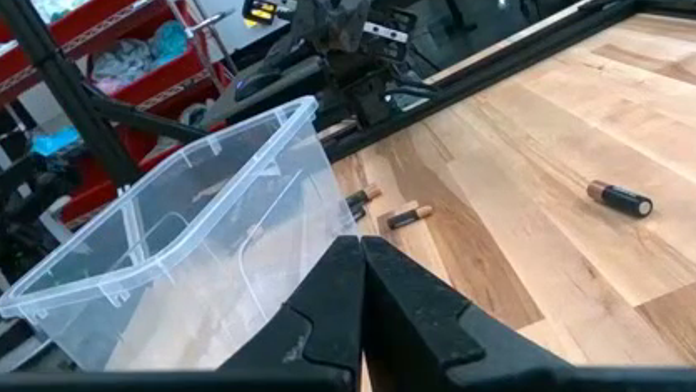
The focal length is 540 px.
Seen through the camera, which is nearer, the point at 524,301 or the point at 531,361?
the point at 531,361

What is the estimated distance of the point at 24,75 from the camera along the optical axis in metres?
2.307

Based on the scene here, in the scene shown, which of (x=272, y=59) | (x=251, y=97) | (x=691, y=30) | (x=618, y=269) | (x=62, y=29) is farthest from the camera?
(x=62, y=29)

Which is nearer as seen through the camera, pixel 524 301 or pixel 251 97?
pixel 524 301

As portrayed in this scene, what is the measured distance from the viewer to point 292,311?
73 mm

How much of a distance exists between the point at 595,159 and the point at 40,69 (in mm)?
655

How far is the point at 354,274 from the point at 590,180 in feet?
1.305

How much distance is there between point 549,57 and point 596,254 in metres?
0.427

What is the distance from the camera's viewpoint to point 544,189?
17.99 inches

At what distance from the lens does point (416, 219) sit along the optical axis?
20.22 inches

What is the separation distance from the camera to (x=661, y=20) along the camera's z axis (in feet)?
2.130

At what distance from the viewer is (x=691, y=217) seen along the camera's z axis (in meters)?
0.351

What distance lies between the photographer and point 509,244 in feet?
1.364

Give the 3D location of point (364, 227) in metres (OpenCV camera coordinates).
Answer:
(0.015, 0.031, 0.546)

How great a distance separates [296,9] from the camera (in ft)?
1.781

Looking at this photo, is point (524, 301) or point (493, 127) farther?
point (493, 127)

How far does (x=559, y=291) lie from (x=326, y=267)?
0.297 meters

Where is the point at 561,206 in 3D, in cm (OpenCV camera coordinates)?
(16.2, 0.7, 42.5)

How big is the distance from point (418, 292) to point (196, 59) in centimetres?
239.5

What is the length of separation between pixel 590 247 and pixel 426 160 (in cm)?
27.1

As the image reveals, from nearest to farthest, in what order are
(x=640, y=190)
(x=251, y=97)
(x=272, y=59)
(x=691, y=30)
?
(x=640, y=190), (x=691, y=30), (x=251, y=97), (x=272, y=59)

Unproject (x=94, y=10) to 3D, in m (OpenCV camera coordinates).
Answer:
(-1.076, -0.785, 2.193)

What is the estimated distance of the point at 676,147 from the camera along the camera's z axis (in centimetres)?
42.3
